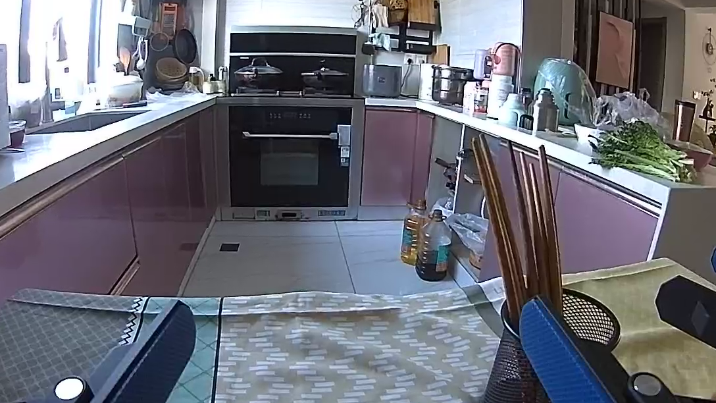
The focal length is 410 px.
1. If you ran np.fliplr on the photo, which side would the cup appear on, left or right?
a: left
b: right
a
2. Suppose someone pokes the cup so it slides right in the picture; does it go toward the centre or away from the centre of the frame?
a: away from the centre
b: toward the centre
a
